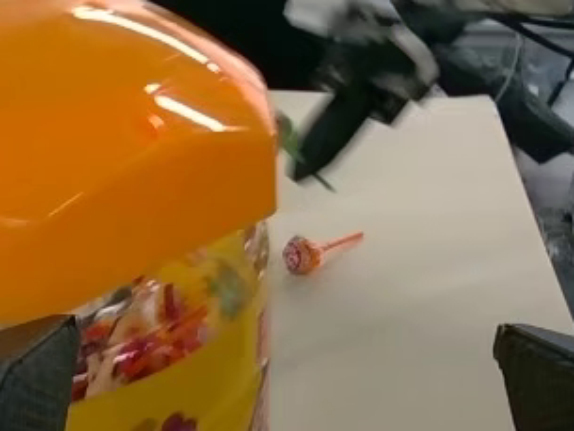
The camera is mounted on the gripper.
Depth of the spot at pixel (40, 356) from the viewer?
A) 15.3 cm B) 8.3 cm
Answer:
B
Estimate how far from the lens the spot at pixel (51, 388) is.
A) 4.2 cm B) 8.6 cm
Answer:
B
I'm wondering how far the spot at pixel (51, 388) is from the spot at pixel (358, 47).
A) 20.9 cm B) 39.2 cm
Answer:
B
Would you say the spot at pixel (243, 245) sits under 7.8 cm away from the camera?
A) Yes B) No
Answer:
B
